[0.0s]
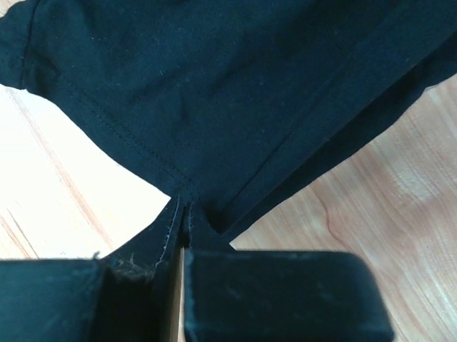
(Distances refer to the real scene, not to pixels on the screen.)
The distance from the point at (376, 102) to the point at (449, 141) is 3.9 cm.
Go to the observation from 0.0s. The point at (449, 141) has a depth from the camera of 15.7 cm.
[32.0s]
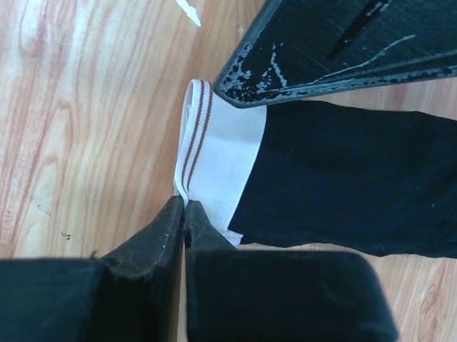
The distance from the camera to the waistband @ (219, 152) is 15.0 cm.
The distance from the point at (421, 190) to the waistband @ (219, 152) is 14.6 cm.
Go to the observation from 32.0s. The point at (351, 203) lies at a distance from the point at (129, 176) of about 13.4 cm.
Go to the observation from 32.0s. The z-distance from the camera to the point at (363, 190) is 19.7 cm.
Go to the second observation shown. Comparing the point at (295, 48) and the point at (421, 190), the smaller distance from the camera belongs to the point at (295, 48).
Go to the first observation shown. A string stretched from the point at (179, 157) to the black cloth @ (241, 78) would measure 5.6 cm.
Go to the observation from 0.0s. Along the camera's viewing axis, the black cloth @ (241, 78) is 16.7 cm out.
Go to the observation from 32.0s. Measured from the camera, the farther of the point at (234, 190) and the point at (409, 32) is the point at (234, 190).
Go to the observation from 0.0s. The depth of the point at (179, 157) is 17.9 cm.
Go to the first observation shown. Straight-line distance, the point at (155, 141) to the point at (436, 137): 14.5 cm.
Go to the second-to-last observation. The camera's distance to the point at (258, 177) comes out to 16.8 cm.
